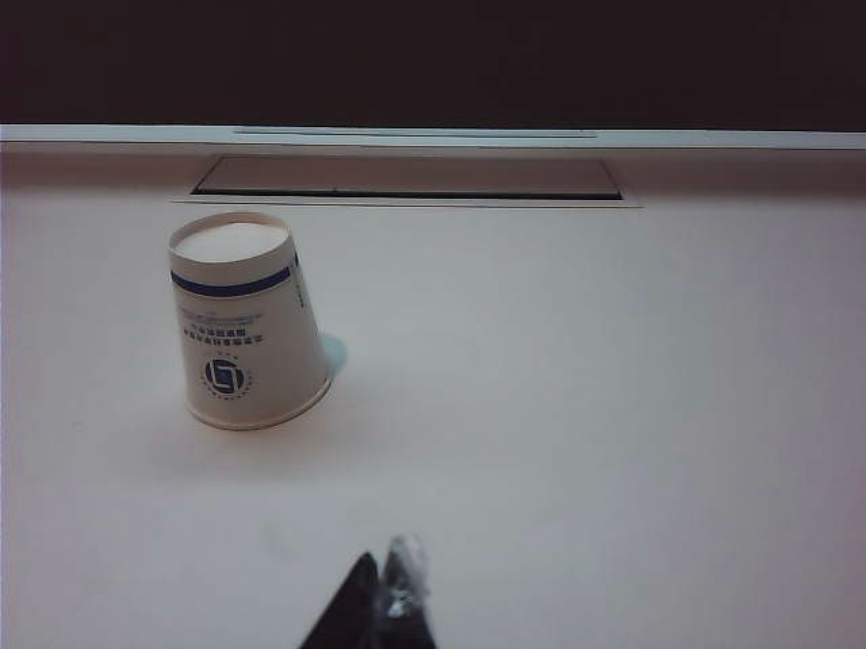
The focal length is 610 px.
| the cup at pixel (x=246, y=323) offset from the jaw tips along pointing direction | 7 inches |
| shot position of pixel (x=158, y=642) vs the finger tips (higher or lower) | lower |
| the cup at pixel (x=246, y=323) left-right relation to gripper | left |
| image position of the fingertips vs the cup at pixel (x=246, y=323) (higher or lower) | lower |
